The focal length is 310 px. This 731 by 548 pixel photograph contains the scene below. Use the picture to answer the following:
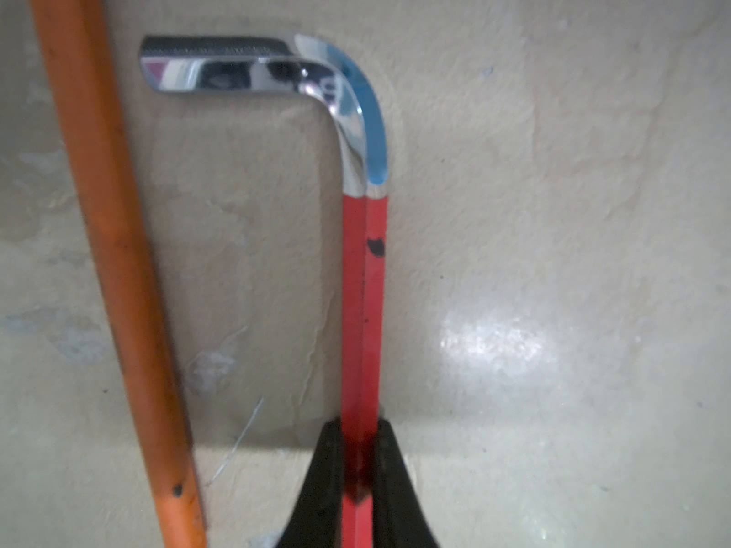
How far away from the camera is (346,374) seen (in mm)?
83

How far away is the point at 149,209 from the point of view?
76mm

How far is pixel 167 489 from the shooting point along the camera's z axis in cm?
9.1

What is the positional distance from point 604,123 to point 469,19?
1.53 inches

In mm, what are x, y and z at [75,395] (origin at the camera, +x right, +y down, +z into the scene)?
(-90, 35, 93)

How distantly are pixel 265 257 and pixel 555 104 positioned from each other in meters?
0.078

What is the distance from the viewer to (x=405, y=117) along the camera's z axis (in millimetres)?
71

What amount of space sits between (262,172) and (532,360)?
89 millimetres

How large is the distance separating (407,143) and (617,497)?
128 millimetres

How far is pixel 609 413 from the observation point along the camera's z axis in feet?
0.319

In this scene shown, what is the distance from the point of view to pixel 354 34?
0.066m

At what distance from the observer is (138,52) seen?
0.066 meters

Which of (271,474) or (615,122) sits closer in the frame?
(615,122)

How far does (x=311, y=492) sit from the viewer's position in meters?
0.067

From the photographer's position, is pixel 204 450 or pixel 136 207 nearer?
pixel 136 207

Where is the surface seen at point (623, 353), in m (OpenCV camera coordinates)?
(0.074, 0.021, 0.091)
